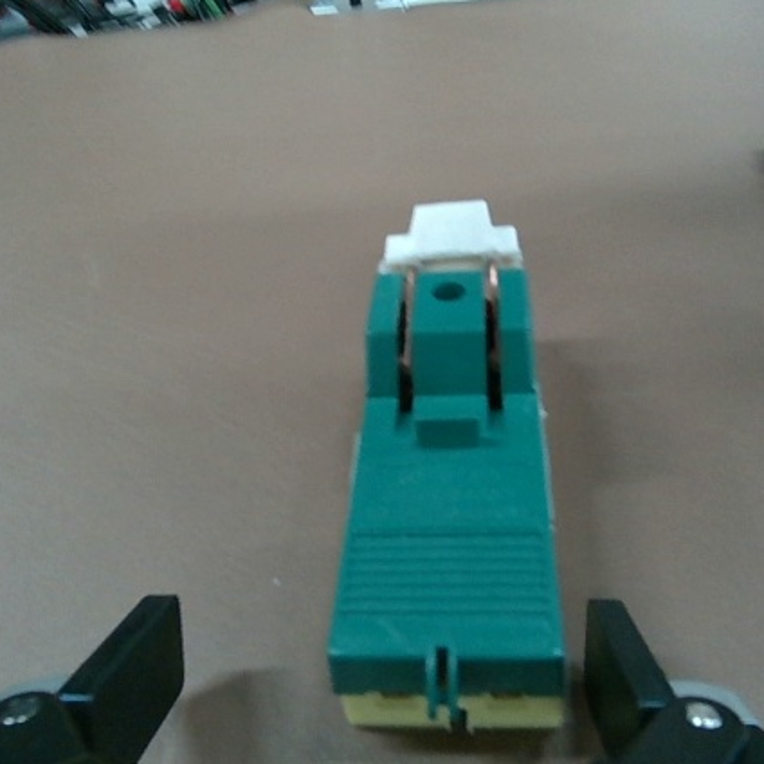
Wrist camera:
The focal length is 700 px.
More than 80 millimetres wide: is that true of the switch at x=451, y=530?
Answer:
no
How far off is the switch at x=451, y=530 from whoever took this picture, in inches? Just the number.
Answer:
5.7
